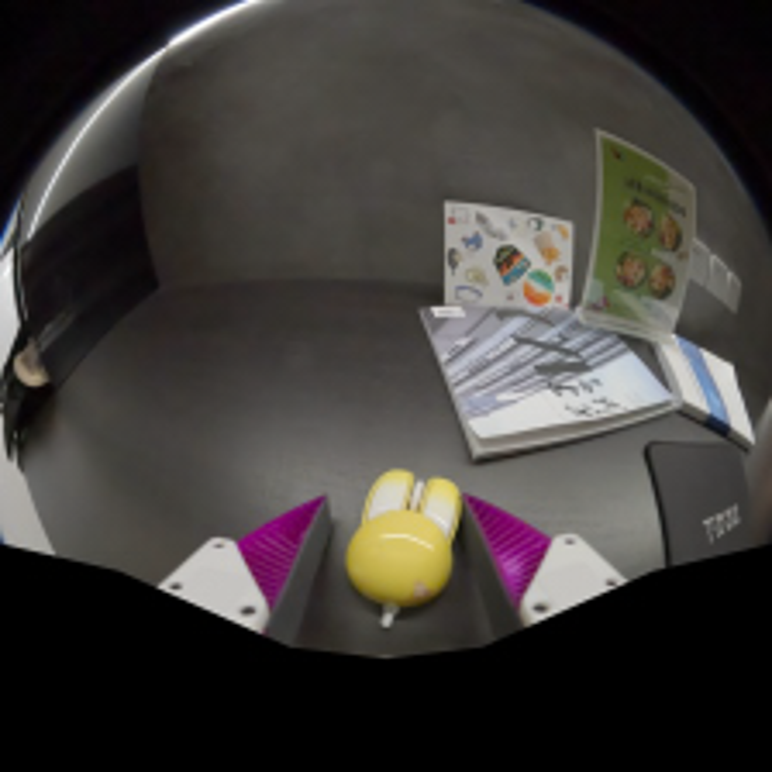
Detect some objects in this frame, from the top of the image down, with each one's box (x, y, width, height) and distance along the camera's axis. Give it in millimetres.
white sticker sheet: [445, 200, 131, 110], 383 mm
gray book: [420, 307, 259, 155], 282 mm
yellow computer mouse: [345, 469, 117, 158], 123 mm

